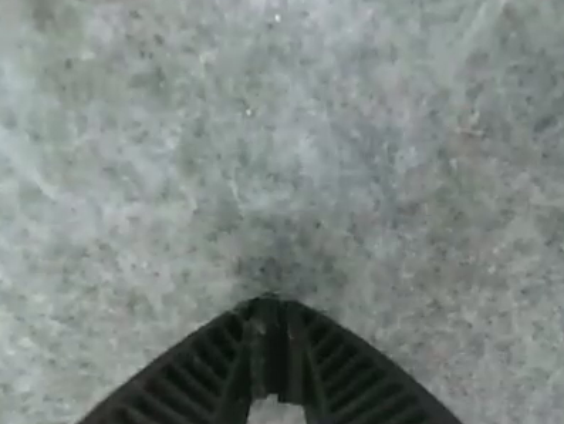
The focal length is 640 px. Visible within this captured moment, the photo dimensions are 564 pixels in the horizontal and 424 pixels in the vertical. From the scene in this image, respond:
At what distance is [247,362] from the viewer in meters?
0.11

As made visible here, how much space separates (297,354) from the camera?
0.360 ft

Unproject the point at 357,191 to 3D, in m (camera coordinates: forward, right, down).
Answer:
(0.111, 0.013, -0.004)

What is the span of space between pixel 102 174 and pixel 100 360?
0.115 feet

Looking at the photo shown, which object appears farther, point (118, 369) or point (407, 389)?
point (118, 369)

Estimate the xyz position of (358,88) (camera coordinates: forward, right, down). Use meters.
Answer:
(0.106, 0.013, -0.021)

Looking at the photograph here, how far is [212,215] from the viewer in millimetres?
112

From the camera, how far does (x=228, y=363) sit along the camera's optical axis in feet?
0.35

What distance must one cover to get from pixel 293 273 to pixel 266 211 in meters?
0.01

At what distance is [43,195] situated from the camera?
0.366ft

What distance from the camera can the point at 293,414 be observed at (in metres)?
0.12

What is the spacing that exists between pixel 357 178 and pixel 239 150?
2.1 cm

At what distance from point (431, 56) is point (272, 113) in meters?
0.03

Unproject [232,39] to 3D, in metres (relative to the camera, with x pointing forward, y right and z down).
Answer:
(0.105, -0.008, -0.028)

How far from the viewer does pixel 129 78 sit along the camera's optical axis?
0.11 metres

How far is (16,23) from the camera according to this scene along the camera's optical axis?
104 mm

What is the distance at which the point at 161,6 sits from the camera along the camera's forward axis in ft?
0.34

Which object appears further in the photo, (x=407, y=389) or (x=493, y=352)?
(x=493, y=352)

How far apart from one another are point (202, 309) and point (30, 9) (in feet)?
0.19

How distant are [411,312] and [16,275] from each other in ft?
0.23
